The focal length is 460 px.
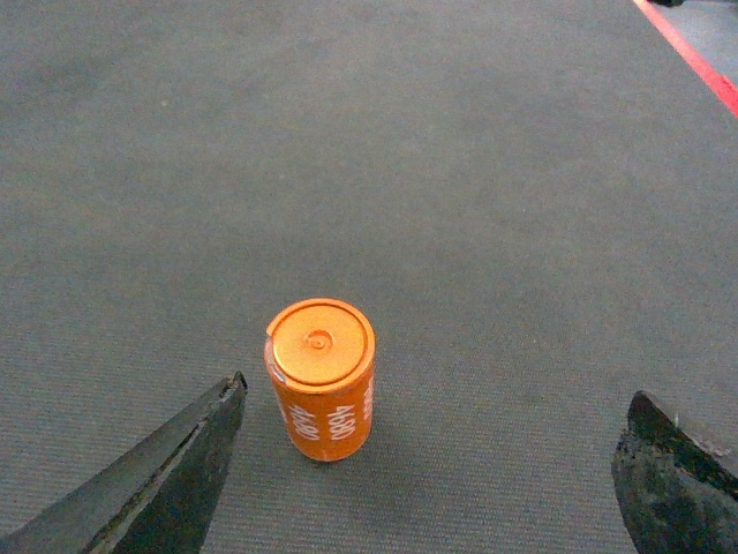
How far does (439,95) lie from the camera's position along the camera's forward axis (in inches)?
21.09

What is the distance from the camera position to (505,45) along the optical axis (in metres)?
0.654

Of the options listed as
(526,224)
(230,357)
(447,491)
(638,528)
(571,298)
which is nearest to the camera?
(638,528)

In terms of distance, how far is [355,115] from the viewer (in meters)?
0.493

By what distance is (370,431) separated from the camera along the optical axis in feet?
0.834

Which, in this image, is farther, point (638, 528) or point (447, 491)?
point (447, 491)

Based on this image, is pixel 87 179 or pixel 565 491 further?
pixel 87 179

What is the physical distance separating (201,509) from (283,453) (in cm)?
16.8

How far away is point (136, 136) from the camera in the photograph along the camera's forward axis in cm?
44.5

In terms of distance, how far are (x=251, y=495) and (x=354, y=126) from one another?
0.368 metres

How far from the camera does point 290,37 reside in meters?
0.635

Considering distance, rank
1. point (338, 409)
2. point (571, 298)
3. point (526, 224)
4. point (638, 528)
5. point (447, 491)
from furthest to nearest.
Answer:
point (526, 224) → point (571, 298) → point (447, 491) → point (338, 409) → point (638, 528)

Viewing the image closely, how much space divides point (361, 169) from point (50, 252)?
10.02 inches

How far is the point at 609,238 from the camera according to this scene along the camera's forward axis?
37.7 centimetres

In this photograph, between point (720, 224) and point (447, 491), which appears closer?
point (447, 491)

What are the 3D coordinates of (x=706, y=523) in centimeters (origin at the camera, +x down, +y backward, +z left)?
(3.7, -7.3, -5.1)

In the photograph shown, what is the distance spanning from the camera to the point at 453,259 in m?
0.349

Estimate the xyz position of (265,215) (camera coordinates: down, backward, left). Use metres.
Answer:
(-0.058, -0.373, 0.090)

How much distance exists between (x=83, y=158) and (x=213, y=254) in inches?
7.44

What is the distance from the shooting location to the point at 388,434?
0.253 m

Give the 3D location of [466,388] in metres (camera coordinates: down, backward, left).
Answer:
(0.060, -0.275, -0.052)

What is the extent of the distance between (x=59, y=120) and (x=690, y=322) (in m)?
0.583

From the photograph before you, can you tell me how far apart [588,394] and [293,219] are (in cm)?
24.5
